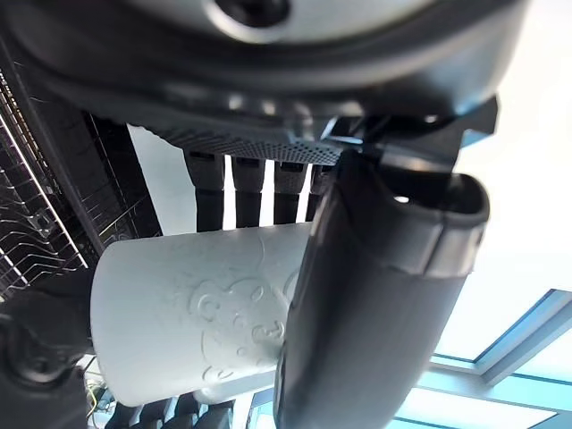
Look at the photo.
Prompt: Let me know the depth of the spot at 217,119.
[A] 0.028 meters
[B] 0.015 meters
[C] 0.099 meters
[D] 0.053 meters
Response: [D]

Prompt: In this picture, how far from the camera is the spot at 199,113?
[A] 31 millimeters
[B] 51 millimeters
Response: [B]

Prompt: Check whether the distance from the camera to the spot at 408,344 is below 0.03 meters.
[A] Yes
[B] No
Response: [B]

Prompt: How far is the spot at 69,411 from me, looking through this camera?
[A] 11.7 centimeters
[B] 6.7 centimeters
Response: [A]

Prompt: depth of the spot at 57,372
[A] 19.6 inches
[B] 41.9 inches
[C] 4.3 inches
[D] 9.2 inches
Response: [C]

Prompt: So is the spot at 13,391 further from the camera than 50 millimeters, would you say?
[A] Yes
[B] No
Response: [A]

